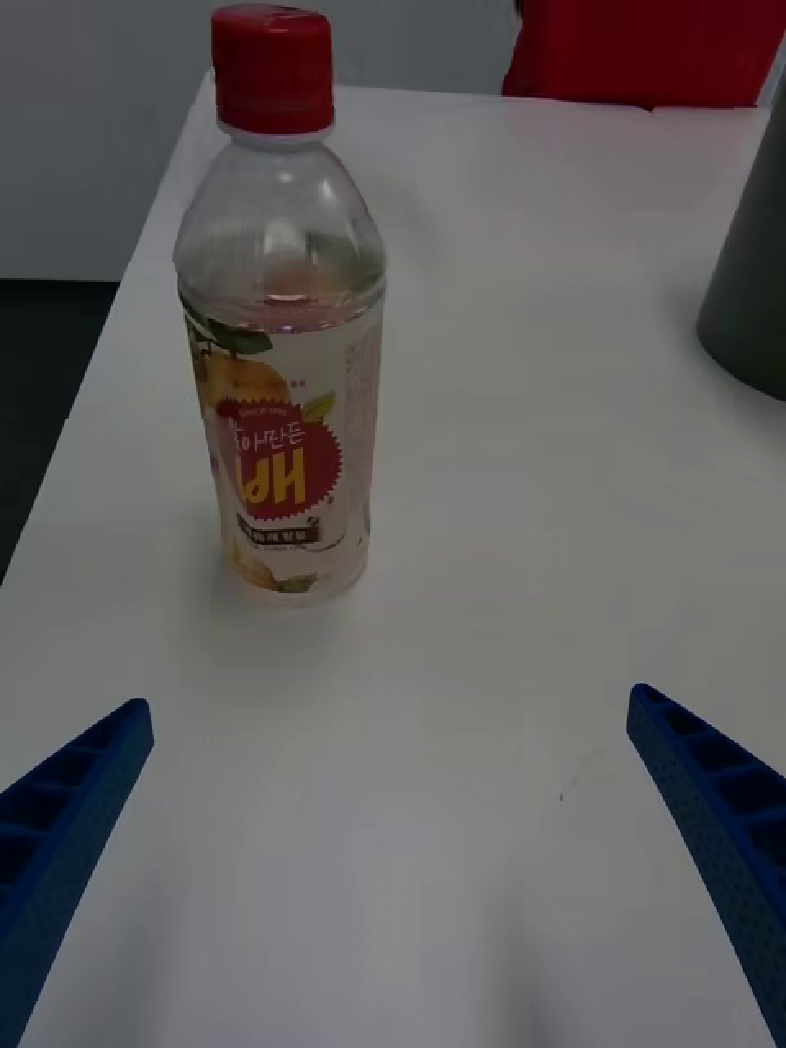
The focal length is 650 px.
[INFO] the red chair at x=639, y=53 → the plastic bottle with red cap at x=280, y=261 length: 92.5 cm.
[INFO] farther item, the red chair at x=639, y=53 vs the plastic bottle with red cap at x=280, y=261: The red chair.
